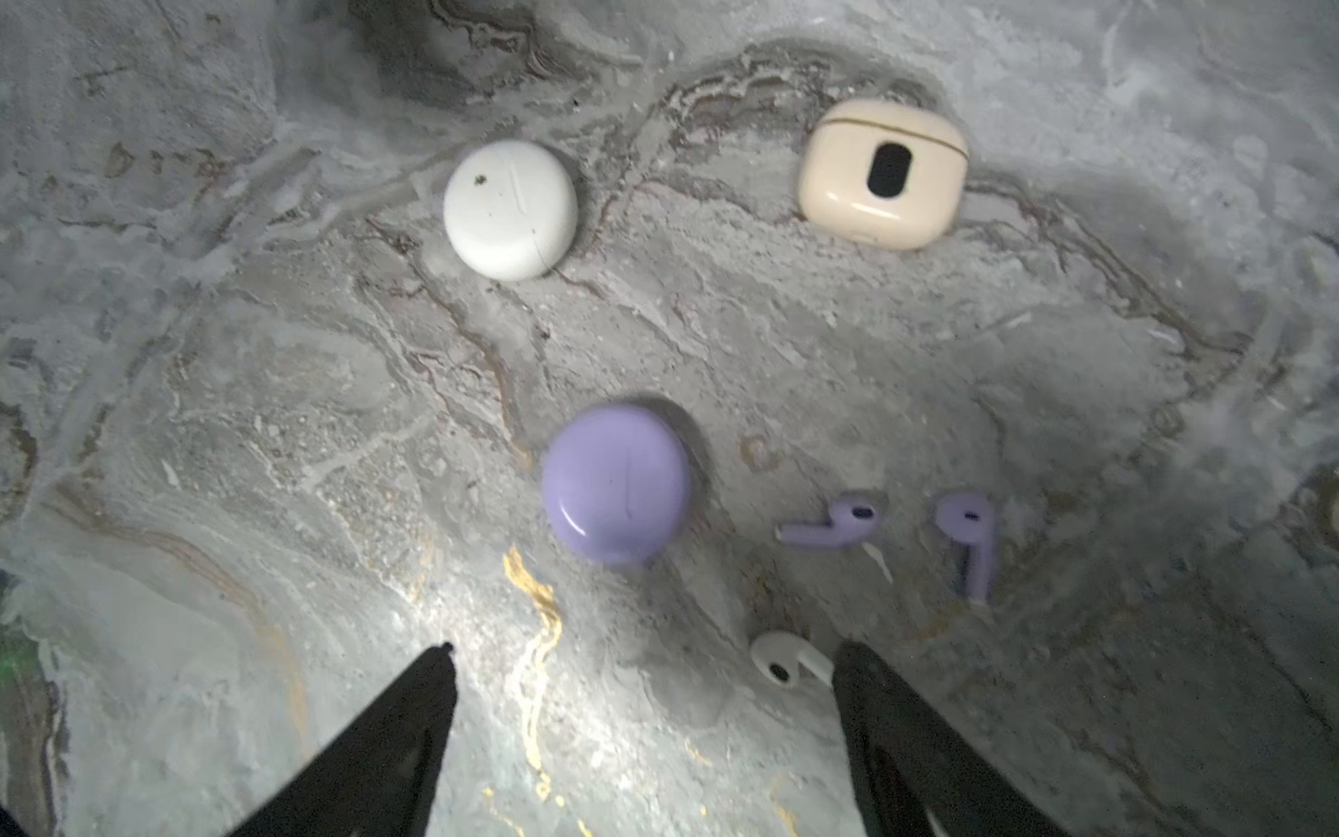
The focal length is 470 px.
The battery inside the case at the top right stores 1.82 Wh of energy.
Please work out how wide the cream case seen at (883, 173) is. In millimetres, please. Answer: Somewhere near 52 mm.
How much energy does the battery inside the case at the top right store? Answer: 1.82 Wh
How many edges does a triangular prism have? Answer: A triangular prism has nine edges.
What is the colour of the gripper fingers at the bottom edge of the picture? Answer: Black
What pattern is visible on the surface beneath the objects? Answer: The surface has a marbled pattern with irregular veins.
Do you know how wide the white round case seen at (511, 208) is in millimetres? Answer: roughly 49 mm
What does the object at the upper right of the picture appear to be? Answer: An earbud charging case
